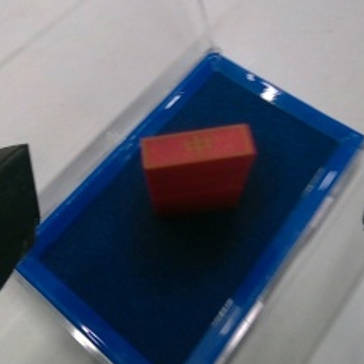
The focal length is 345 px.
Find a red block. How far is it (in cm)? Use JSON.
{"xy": [200, 166], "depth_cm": 10.3}
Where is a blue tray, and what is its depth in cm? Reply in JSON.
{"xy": [83, 230], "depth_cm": 13.5}
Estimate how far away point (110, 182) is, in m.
0.143
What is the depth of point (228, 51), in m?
0.189
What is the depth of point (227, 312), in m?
0.120
